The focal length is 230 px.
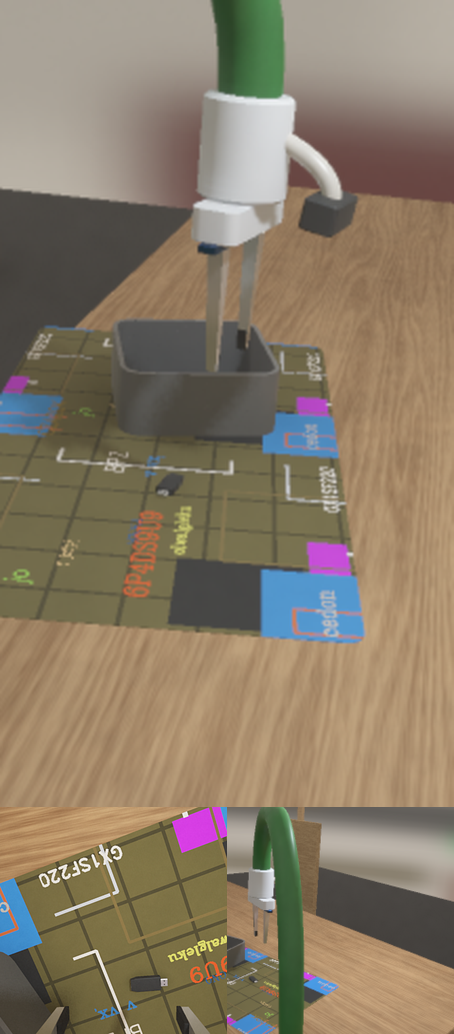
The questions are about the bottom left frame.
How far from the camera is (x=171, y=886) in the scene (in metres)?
0.217

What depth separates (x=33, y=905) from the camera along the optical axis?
0.732 ft

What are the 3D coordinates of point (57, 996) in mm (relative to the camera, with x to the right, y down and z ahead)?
(-57, 78, 237)

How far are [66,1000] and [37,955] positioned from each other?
0.181ft

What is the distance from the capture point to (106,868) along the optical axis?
0.708 ft

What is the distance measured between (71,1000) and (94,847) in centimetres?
15.4

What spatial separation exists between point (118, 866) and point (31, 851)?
0.082 meters

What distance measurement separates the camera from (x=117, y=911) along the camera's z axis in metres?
0.222

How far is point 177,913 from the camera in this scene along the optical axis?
0.221 metres

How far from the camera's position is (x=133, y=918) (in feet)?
0.730

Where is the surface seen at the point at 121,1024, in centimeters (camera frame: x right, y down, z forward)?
(0.9, 10.9, 24.0)

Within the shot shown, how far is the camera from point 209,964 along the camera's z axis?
0.228 metres

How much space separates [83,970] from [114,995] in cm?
4.2

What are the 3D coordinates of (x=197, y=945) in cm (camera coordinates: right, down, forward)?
(8.3, 2.5, 22.5)

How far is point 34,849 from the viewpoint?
215 millimetres

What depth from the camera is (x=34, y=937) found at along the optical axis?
8.98 inches
